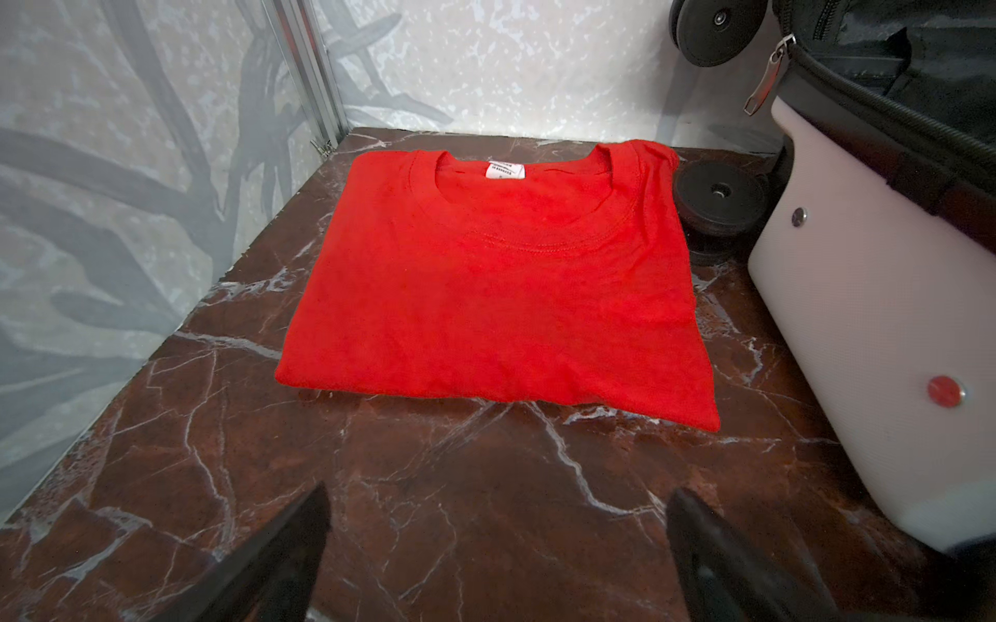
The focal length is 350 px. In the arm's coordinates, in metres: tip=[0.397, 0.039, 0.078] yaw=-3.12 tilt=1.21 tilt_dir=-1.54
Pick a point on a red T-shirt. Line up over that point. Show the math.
Red T-shirt: at (506, 290)
Going straight down, the gripper lands at: (497, 562)
Gap right in the picture ≈ 0.008 m
Gap up in the picture ≈ 0.125 m
Picture right, in the arm's axes = (cos(yaw), sin(yaw)) = (cos(-3.12), sin(-3.12)) = (-1.000, -0.022)
Picture up, in the arm's axes = (-sin(yaw), cos(yaw)) = (0.022, -1.000)
Move = gap right * picture right + gap up * picture up = 0.008 * (-1.000, -0.022) + 0.125 * (0.022, -1.000) = (-0.005, -0.125) m
New position = tip + move = (0.397, 0.039) + (-0.005, -0.125) = (0.392, -0.086) m
Distance to move = sqrt((-0.005)^2 + (-0.125)^2) = 0.125 m
Lined up before the move (within 0.02 m)? 0.125 >= 0.02, so no
